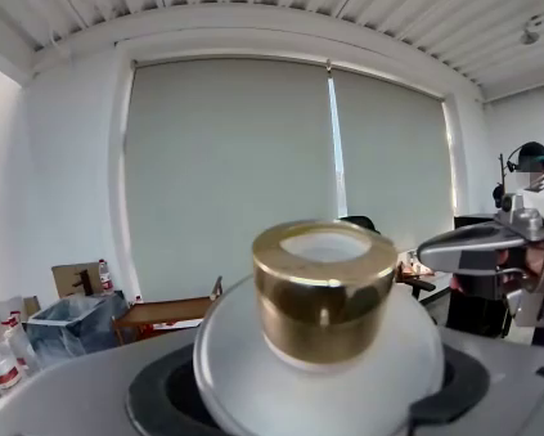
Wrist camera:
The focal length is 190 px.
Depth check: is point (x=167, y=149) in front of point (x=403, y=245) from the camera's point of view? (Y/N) Y
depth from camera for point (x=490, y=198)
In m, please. 1.83 metres
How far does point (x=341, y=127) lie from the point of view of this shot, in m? 1.71 metres
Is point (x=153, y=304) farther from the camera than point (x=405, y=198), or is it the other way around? point (x=405, y=198)
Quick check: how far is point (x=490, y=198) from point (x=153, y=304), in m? 4.35 metres
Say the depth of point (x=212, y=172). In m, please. 1.58 metres
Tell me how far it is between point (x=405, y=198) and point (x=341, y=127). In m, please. 1.07 metres
